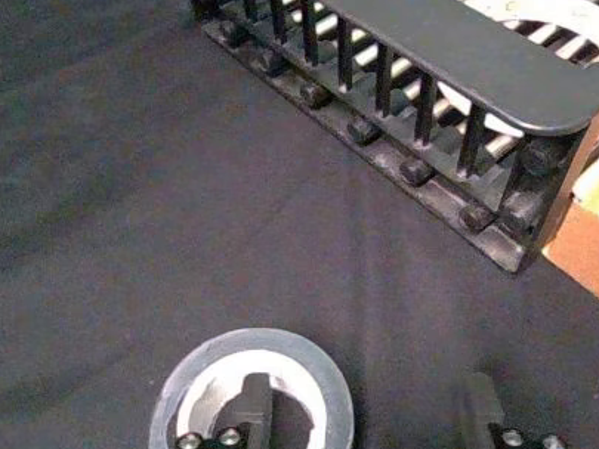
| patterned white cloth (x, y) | No patterned white cloth visible. |
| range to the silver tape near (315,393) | 18 cm. |
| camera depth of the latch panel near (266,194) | Not in this picture. |
